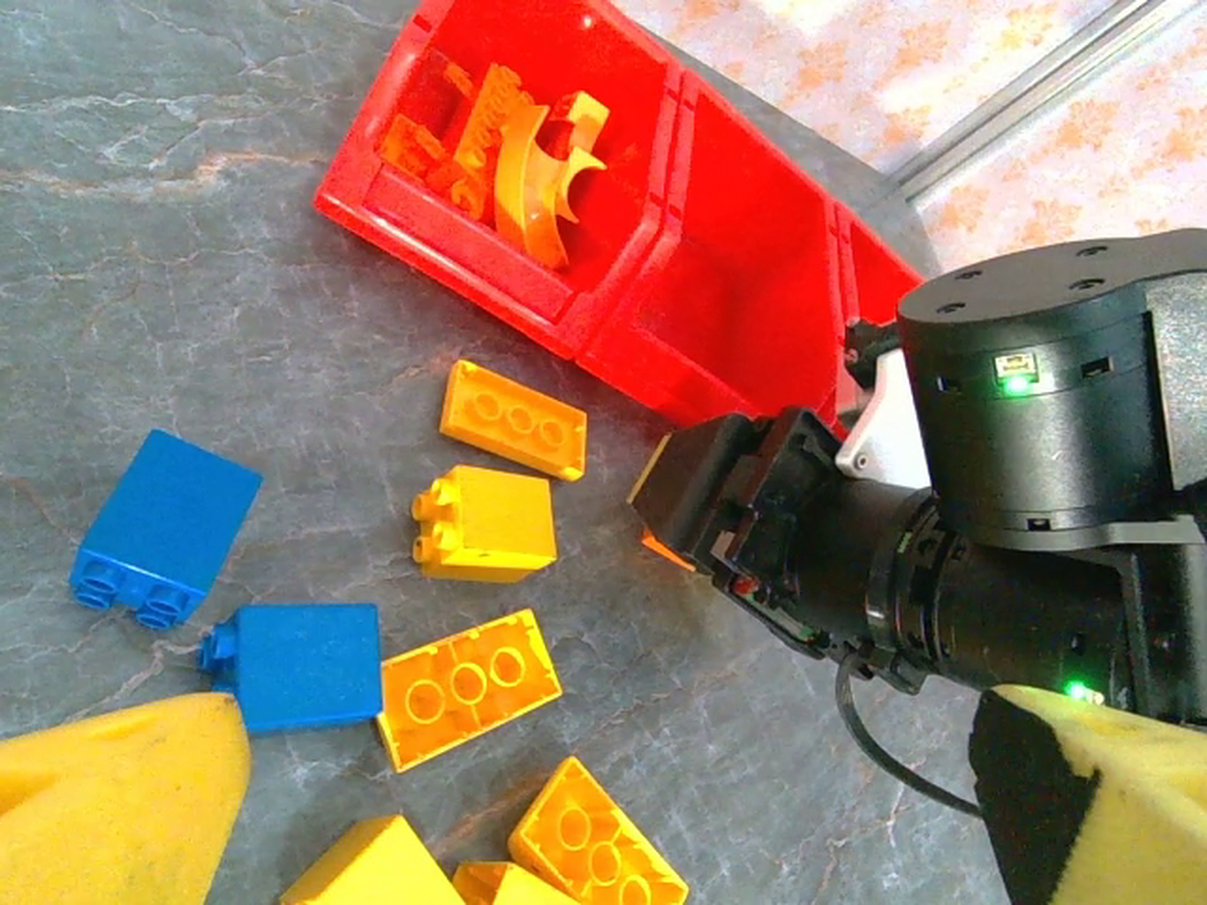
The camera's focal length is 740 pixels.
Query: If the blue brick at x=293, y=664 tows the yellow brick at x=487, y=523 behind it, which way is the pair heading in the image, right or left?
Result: Left.
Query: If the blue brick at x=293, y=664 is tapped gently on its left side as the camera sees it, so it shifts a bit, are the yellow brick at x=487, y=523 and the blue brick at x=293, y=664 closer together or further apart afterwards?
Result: Closer together.
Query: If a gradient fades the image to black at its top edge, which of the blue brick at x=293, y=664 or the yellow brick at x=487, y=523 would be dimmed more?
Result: The yellow brick.
